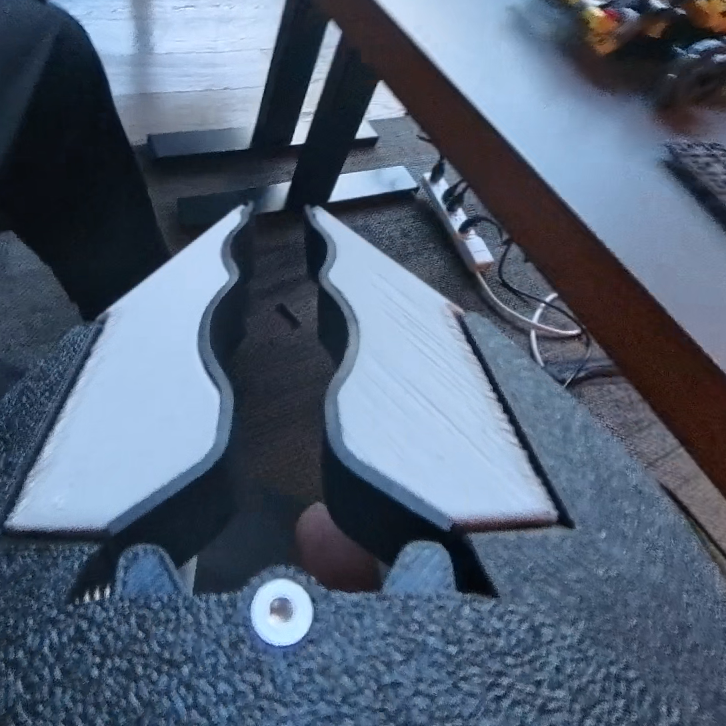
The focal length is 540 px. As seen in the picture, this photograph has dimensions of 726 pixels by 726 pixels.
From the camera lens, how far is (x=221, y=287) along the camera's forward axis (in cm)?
9.9

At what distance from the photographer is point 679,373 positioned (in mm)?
215

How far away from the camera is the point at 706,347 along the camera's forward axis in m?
0.207

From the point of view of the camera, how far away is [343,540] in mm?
617

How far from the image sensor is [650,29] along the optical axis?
0.942 feet

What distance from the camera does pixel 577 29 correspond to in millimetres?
326

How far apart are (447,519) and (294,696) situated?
1.05 inches

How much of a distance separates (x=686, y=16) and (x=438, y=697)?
1.218 ft

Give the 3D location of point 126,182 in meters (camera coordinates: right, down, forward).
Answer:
(-0.221, -0.168, 0.451)

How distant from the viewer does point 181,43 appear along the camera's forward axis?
4.140ft

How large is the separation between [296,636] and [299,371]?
88.1cm

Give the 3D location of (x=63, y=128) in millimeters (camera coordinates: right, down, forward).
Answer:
(-236, -184, 366)

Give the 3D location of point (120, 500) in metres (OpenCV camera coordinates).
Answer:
(-0.030, 0.016, 0.066)

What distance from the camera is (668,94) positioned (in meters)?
0.290

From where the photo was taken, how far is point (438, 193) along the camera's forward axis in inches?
47.93
